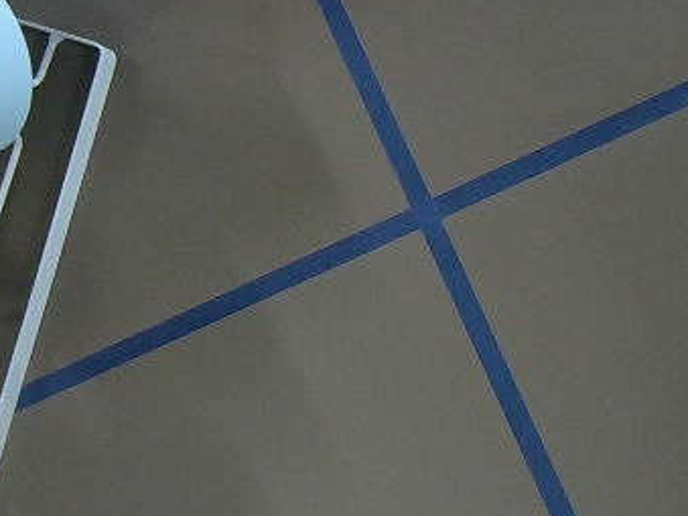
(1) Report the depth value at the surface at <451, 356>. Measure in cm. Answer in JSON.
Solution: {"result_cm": 40.6}
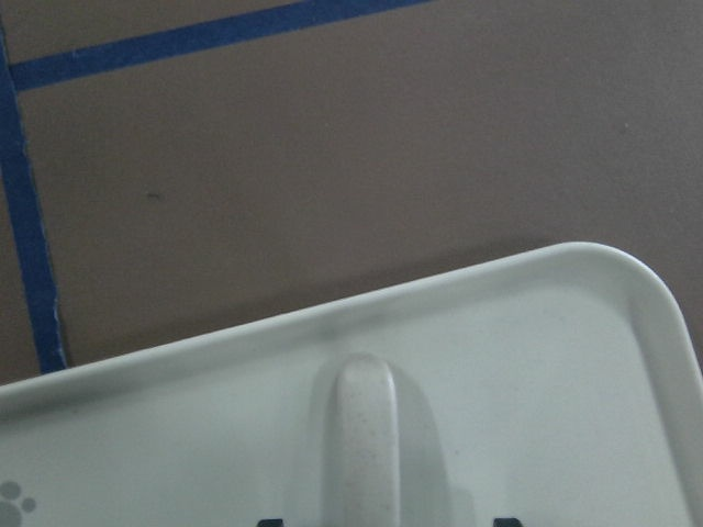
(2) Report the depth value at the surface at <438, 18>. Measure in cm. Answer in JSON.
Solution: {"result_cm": 18.0}
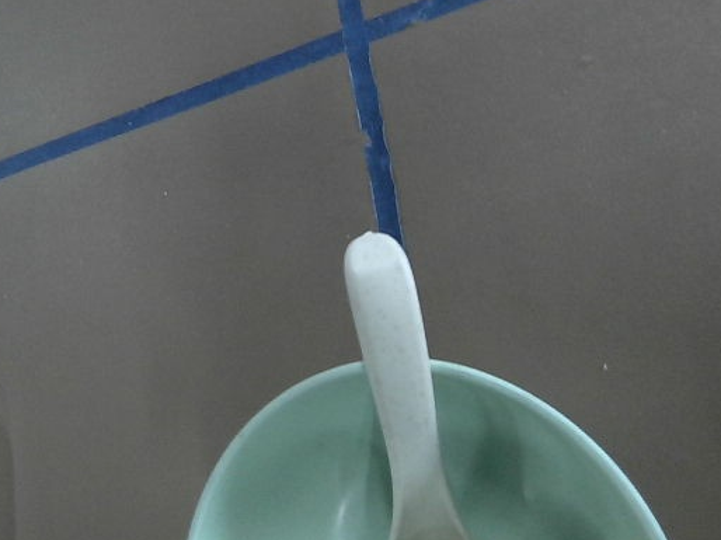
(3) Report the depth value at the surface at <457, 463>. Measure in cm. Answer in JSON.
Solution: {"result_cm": 20.7}
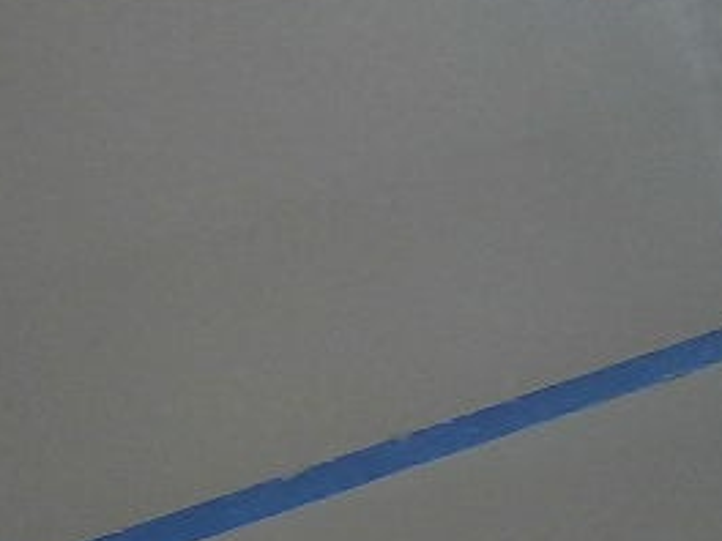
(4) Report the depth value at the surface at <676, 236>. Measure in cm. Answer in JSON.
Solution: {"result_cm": 39.2}
